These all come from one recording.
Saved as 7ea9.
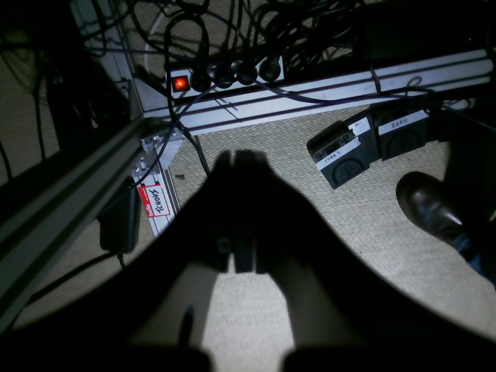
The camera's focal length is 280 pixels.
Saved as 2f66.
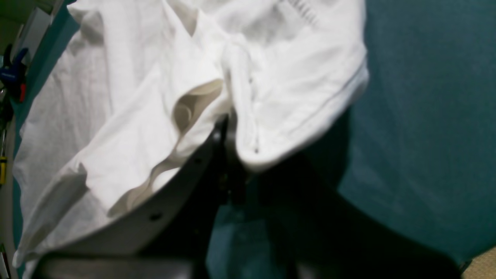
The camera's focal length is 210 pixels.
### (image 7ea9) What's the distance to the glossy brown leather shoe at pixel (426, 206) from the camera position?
About 61.8cm

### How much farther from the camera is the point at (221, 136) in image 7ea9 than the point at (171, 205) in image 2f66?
52.5cm

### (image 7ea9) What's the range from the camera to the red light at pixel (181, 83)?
About 50.9cm

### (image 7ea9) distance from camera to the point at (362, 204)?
About 67.6cm

